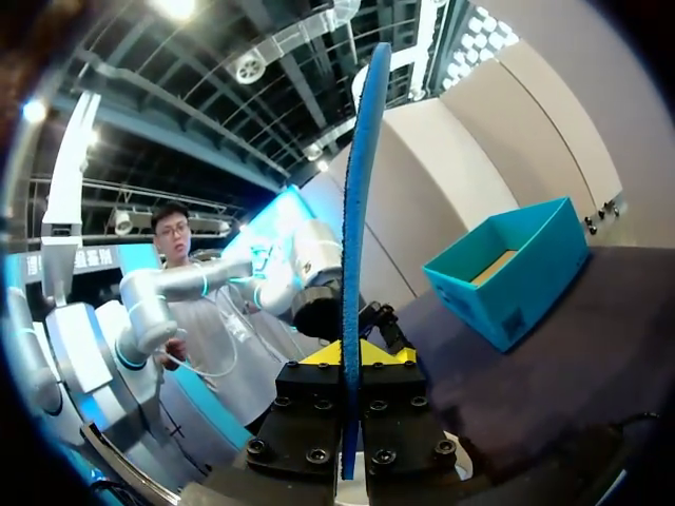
In the real scene, the insole near (363, 191) and the surface at (341, 160) are separated by 193.1 centimetres, point to point.
By my estimate, the surface at (193, 292) is 55.2 centimetres from the camera.
The 3D distance between the surface at (386, 222) and the surface at (444, 101) comes to 135.3 centimetres.
Between the surface at (232, 185) and the insole near (363, 191), the one more in the foreground is the insole near (363, 191).
The scene depth at the surface at (444, 101) is 158.5 centimetres.
From where the picture was taken, the surface at (386, 222) is about 183.1 centimetres away.
Looking through the camera, the surface at (341, 160) is about 181.0 centimetres away.
Measured from the camera, the surface at (177, 229) is 70.9 centimetres away.
